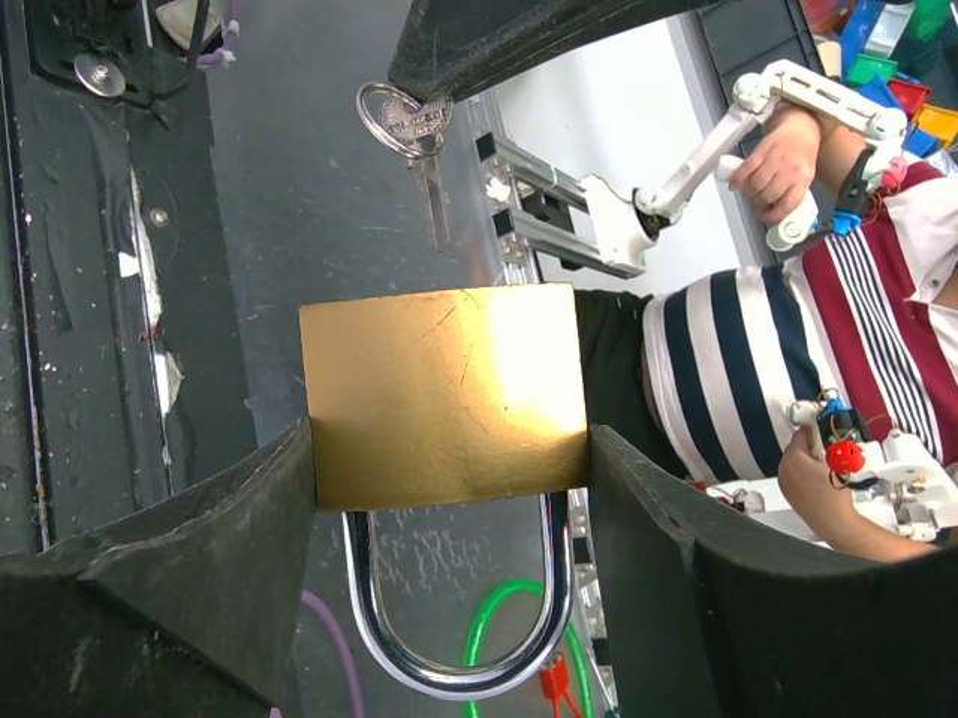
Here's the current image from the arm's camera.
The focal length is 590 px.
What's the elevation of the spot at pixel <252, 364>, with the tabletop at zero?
0.0 cm.
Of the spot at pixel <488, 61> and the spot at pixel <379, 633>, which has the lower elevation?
The spot at pixel <379, 633>.
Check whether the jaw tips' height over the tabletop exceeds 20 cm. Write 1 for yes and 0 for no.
1.
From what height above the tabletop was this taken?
37.2 cm.
